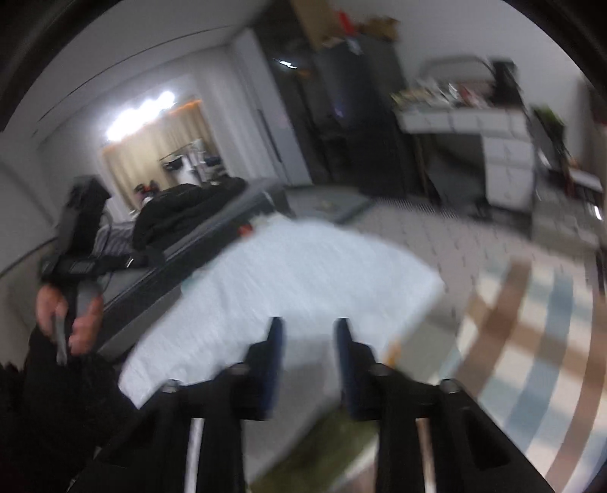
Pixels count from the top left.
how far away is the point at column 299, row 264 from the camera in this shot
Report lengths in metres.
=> 0.20 m
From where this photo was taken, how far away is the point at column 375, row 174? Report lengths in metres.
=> 1.77 m
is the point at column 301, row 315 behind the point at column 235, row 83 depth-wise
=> nope
